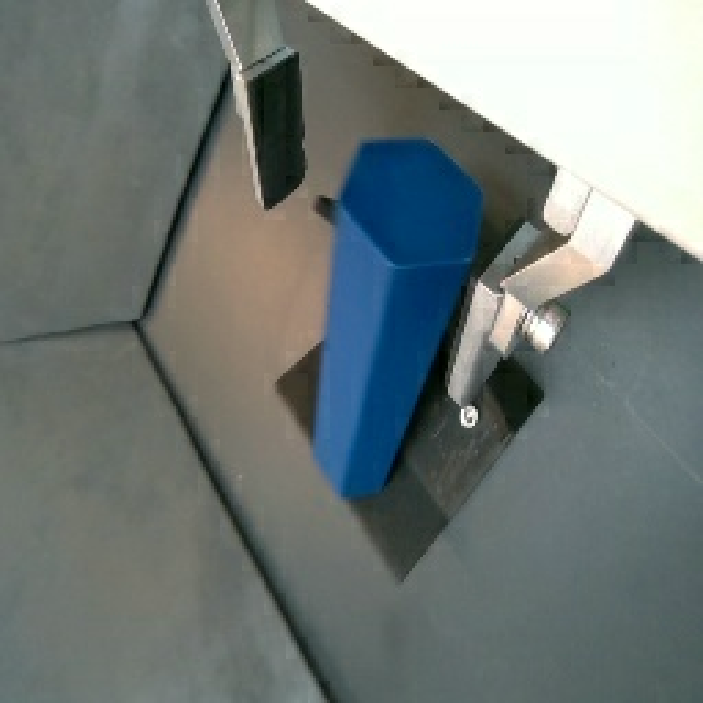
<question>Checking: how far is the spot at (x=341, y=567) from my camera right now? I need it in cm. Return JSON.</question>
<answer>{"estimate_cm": 30.6}</answer>
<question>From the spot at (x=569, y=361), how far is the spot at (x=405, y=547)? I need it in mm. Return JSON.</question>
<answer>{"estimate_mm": 117}</answer>
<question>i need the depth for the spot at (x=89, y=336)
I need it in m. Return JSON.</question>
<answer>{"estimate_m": 0.423}</answer>
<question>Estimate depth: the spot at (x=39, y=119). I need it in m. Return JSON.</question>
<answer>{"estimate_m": 0.341}</answer>
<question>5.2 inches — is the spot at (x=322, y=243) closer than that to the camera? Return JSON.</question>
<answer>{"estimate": false}</answer>
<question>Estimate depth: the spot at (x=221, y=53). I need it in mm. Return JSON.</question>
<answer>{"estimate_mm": 324}</answer>
